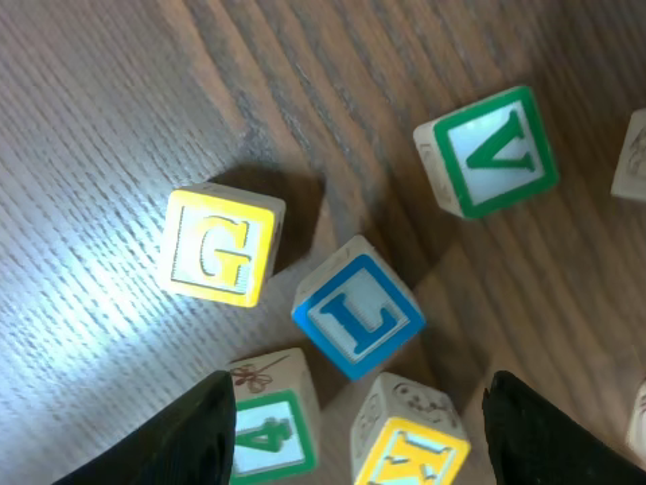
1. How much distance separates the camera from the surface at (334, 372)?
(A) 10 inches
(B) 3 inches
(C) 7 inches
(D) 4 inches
(C) 7 inches
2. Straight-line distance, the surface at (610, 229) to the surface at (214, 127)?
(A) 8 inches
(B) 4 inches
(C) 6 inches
(C) 6 inches
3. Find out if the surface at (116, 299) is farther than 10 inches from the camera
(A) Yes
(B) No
(B) No
